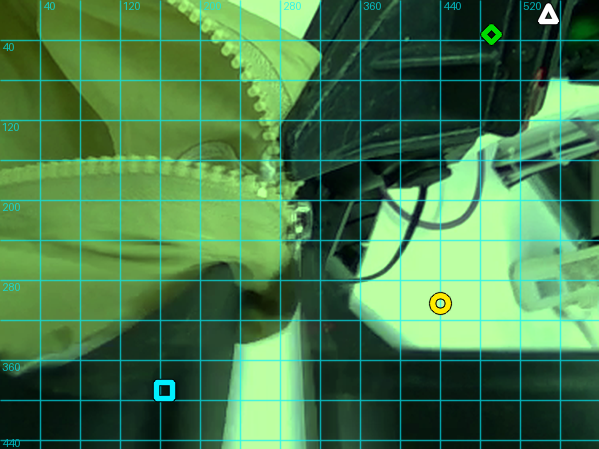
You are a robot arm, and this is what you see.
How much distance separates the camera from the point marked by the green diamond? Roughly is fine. roughly 18 centimeters
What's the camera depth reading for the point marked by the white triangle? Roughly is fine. roughly 18 centimeters
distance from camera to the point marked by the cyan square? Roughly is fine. roughly 7 centimeters
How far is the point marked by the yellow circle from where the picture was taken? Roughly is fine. roughly 64 centimeters
